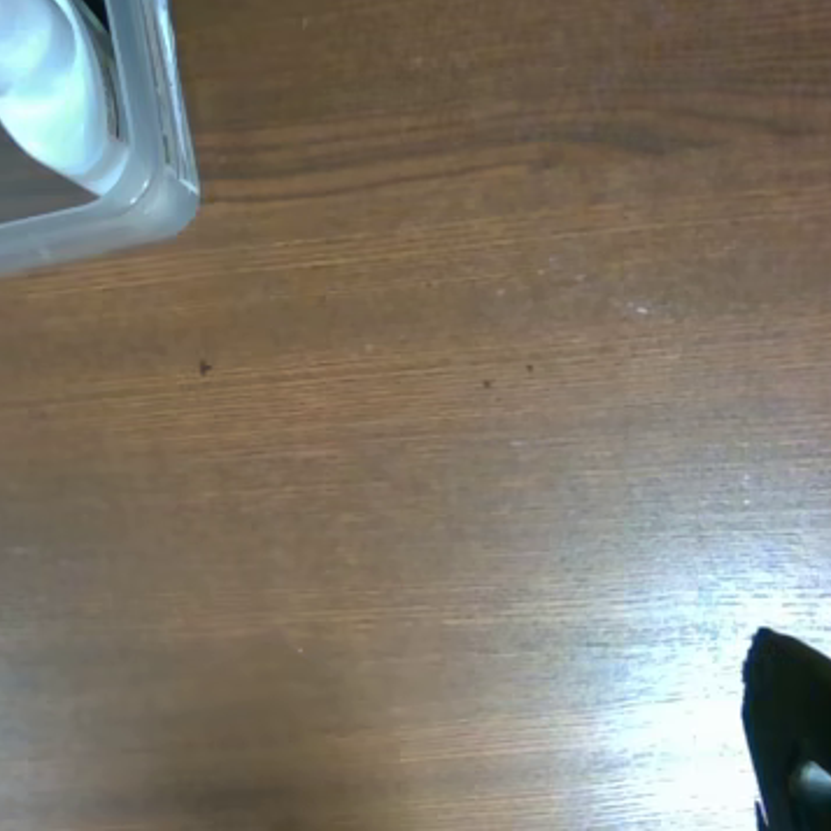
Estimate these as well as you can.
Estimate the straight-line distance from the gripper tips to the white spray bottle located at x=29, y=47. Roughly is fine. 18 centimetres
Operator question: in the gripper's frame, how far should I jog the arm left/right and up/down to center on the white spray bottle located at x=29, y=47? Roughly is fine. left 7 centimetres and up 8 centimetres
